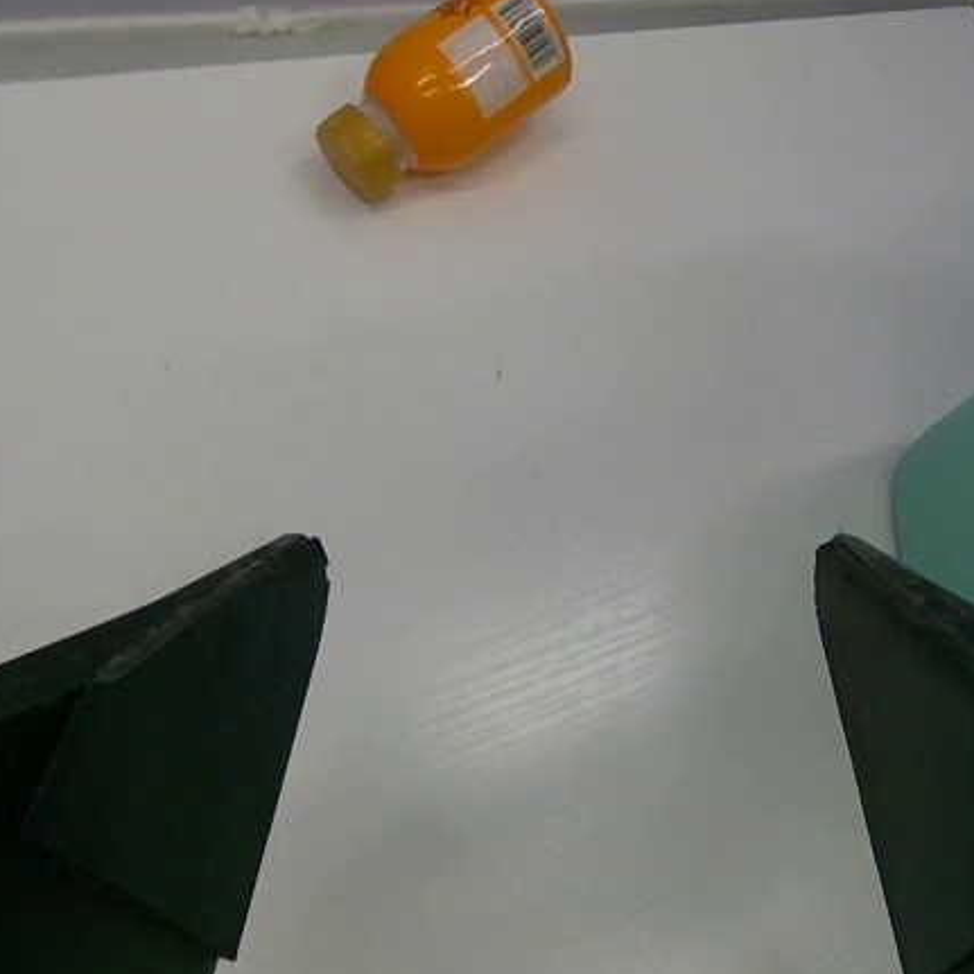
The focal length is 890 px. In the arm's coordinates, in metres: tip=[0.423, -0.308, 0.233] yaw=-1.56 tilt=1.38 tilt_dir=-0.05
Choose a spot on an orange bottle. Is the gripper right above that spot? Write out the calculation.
Orange bottle: at (480, 59)
Going straight down, the gripper lands at: (419, 750)
Error right in the picture ≈ -0.008 m (measured in the arm's xy plane; from this camera angle, the point appears right of the landing spot)
Error up in the picture ≈ 0.282 m
Picture right, in the arm's axes = (cos(yaw), sin(yaw)) = (cos(-1.56), sin(-1.56)) = (0.011, -1.000)
Picture up, in the arm's axes = (-sin(yaw), cos(yaw)) = (1.000, 0.011)
Move = error right × picture right + error up × picture up = -0.008 × (0.011, -1.000) + 0.282 × (1.000, 0.011) = (0.282, 0.011) m
Goal = tip + move = (0.423, -0.308) + (0.282, 0.011) = (0.705, -0.297) m
Distance to move = √(0.282² + 0.011²) = 0.282 m
Lined up (within 0.02 m)? 0.282 ≥ 0.02, so no
